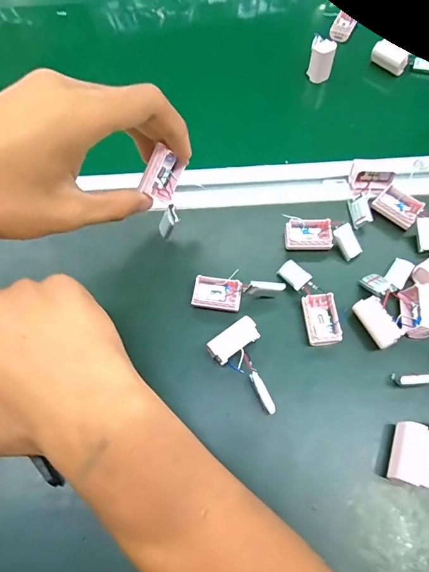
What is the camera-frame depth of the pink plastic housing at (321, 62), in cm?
39.2
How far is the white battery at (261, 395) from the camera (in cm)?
25.9
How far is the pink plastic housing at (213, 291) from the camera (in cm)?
29.1
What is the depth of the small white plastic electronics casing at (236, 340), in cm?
27.1
